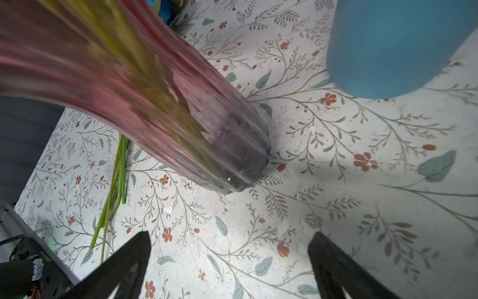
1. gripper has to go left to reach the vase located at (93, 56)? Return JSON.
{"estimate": true}
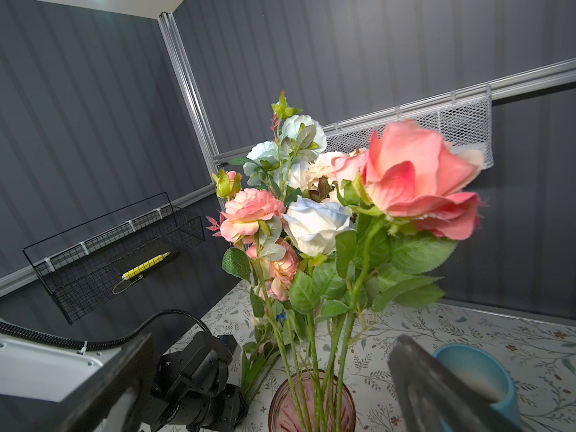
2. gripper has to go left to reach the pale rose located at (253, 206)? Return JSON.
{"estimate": true}
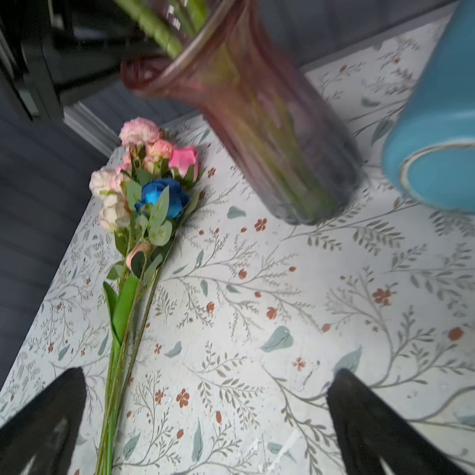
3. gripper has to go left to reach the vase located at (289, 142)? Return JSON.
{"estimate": false}
